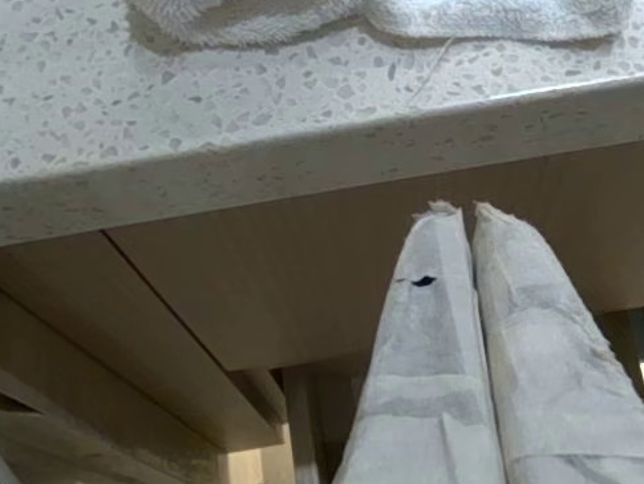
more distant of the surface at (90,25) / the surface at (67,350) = the surface at (67,350)
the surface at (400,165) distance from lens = 10.3 in
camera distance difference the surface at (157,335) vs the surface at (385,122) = 9.5 in
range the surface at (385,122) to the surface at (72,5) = 3.8 in
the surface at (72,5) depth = 9.9 in
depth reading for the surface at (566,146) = 10.4 in
